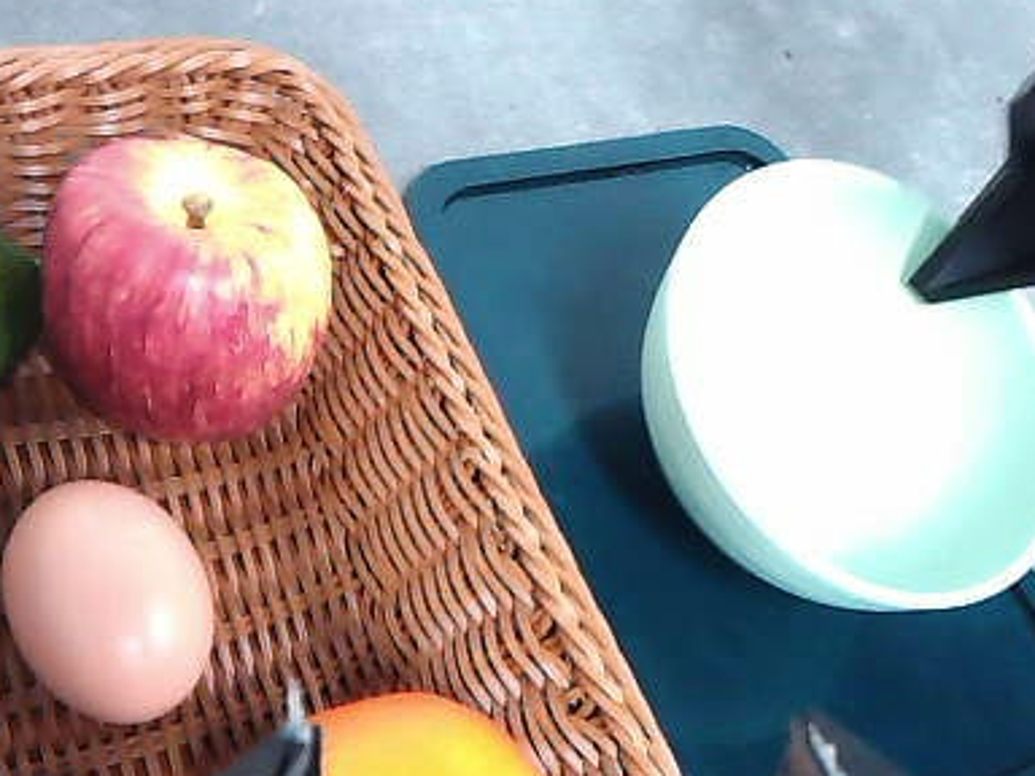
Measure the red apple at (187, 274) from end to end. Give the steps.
True size ≈ 7.6 cm
Edges: (187, 138), (187, 437)
Size in the image = 437 - 138 = 299 px
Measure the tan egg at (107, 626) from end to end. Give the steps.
True size ≈ 5.6 cm
Edges: (107, 483), (107, 720)
Size in the image = 720 - 483 = 237 px
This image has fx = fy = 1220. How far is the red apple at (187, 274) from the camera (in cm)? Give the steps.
Distance = focal length * true size / size in the image = 1220 * 7.6 / 299 = 31.0 cm
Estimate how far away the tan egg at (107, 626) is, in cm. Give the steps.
Distance = focal length * true size / size in the image = 1220 * 5.6 / 237 = 28.8 cm
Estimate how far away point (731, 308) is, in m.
0.399
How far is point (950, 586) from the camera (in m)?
0.343
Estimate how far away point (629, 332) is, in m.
0.425
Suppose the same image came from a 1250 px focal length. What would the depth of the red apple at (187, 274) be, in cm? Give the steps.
Distance = focal length * true size / size in the image = 1250 * 7.6 / 299 = 31.8 cm
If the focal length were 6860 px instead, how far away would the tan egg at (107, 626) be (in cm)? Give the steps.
Distance = focal length * true size / size in the image = 6860 * 5.6 / 237 = 162.1 cm
